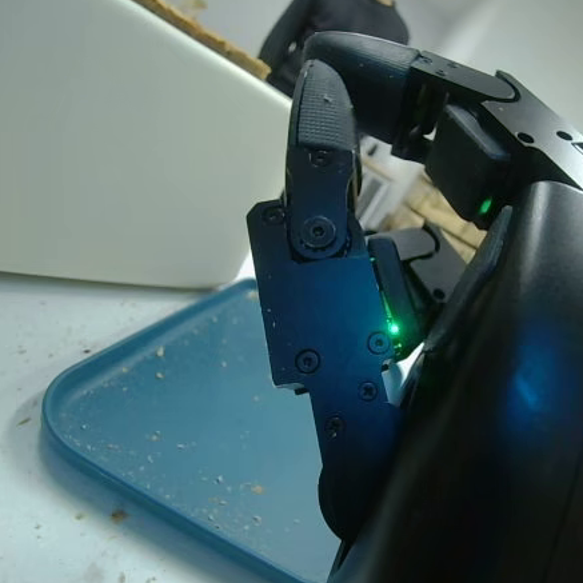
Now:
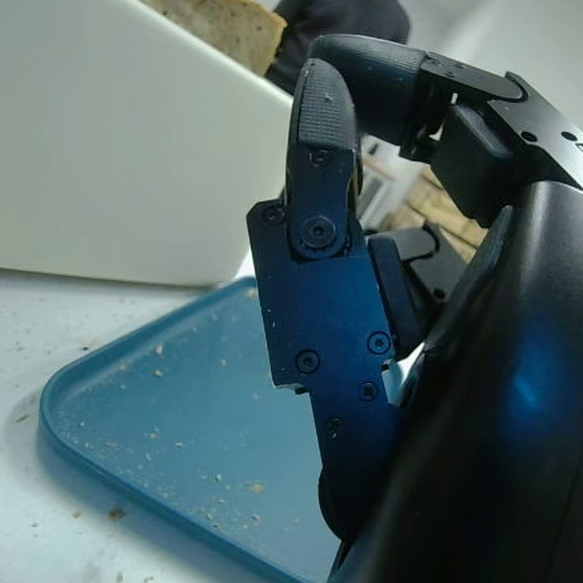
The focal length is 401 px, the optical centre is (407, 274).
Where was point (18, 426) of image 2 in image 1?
[20, 428]
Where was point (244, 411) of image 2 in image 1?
[245, 413]
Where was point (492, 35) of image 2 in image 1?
[491, 35]
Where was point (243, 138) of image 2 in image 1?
[243, 141]
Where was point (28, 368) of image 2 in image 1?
[30, 371]
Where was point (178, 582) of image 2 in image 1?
out of view
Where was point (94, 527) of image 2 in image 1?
[96, 529]
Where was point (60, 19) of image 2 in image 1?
[61, 24]
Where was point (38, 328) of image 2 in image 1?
[39, 331]
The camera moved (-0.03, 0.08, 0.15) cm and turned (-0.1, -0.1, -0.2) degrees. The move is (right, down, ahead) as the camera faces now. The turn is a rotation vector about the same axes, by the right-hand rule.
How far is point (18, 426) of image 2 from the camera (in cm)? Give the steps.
Match in image 1: (20, 428)
Lens distortion: too large to triangulate
Depth by eye ~ 15.8 cm
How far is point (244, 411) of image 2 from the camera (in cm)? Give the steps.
Match in image 1: (245, 413)
Lens distortion: small
Corrected for the turn = (245, 413) rotated by (0.1, 0.1, 0.2) degrees = (245, 412)
Shift in x = 245 - 244 = 1 px, too small to triangulate
Depth by eye ~ 23.5 cm
